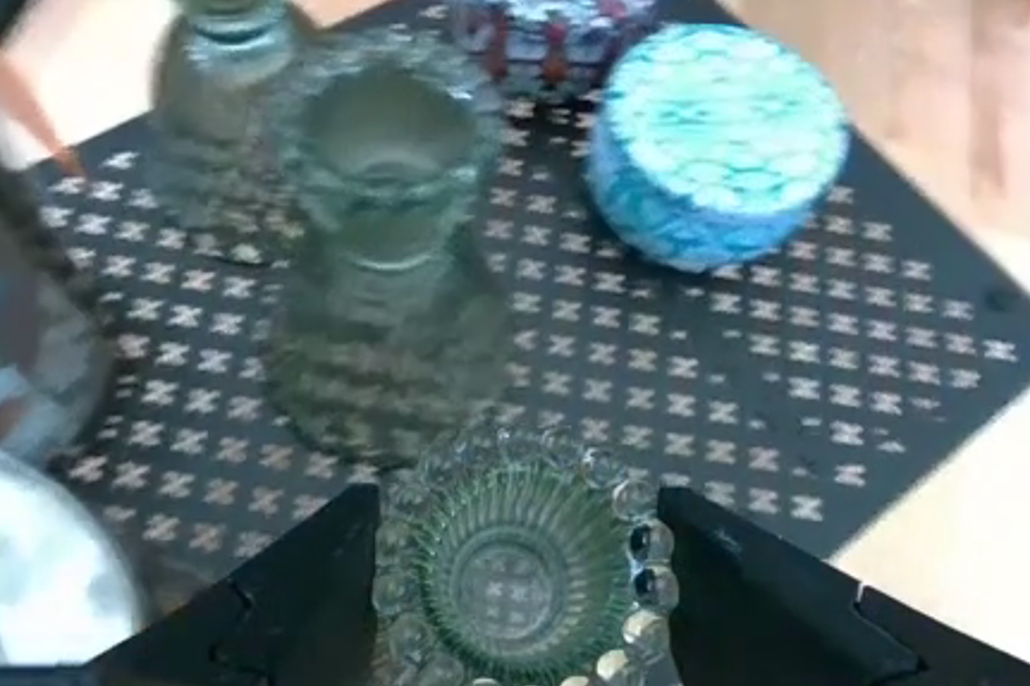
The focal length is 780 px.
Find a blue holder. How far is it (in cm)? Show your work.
Location: (720, 137)
Endpoints: (641, 249), (777, 44)
Span in the image = sqrt((777 - 641)**2 + (249 - 44)**2) = 246 px
True span ~ 6.5 cm
Distance = focal length * true span / span in the image = 780 * 6.5 / 246 = 20.6 cm
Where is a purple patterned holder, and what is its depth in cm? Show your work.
Location: (550, 5)
Endpoints: (452, 25), (651, 25)
Span in the image = 651 - 452 = 199 px
True span ~ 5.6 cm
Distance = focal length * true span / span in the image = 780 * 5.6 / 199 = 21.9 cm
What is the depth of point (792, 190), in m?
0.190
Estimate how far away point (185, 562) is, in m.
0.185
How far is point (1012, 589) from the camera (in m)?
0.332
